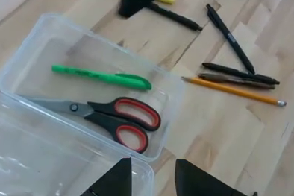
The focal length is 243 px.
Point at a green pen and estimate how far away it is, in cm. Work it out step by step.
Pixel: (101, 76)
Edges: (53, 65), (151, 85)
Span in pixels = sqrt((151 - 53)^2 + (85 - 65)^2) = 100 px
Actual span ≈ 13.7 cm
Depth = focal length * actual span / span in pixels = 243 * 13.7 / 100 = 33.3 cm
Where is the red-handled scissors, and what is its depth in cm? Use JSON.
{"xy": [118, 121], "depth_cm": 32.1}
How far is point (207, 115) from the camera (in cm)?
36.9
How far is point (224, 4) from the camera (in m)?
0.436
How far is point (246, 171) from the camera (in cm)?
36.1
